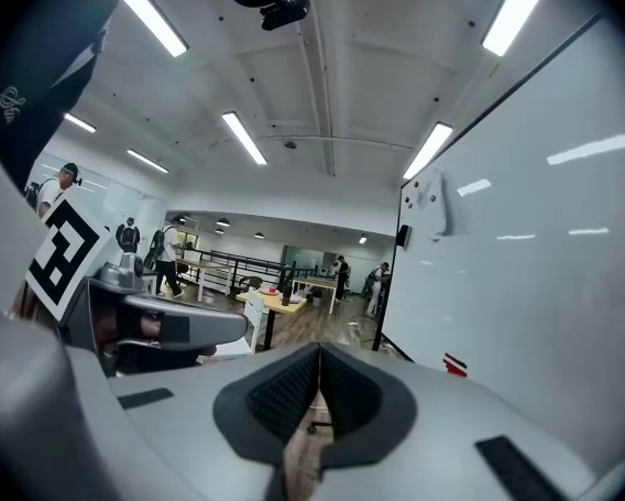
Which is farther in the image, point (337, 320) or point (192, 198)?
point (192, 198)

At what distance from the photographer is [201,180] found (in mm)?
4077

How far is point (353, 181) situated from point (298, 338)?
3.367 m

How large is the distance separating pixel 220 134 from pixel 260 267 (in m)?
3.341

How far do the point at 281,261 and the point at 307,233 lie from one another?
1155 mm

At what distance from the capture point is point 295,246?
5.010 m

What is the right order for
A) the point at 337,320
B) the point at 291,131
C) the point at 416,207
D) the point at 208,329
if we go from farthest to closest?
the point at 337,320, the point at 291,131, the point at 416,207, the point at 208,329

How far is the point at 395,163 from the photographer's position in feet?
9.106

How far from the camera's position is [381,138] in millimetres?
2331

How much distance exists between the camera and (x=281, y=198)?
3.741 metres

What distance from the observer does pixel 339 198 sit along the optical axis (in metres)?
3.599

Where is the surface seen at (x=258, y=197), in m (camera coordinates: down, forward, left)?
(-1.265, 3.812, 1.296)

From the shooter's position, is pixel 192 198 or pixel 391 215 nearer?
pixel 391 215

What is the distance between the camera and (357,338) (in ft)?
8.450

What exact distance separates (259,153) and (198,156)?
2470 mm

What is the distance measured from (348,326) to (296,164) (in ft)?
12.101

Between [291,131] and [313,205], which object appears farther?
[313,205]

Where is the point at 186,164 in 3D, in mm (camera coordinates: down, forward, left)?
(-2525, 3936, 3639)

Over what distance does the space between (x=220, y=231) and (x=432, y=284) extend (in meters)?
5.636

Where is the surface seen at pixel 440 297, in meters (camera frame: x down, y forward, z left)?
(0.157, 0.467, -0.439)

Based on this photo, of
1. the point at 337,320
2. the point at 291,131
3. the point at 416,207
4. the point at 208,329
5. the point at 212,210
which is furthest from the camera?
the point at 212,210

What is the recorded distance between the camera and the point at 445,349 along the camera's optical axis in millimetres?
378

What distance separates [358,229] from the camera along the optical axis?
11.541 feet
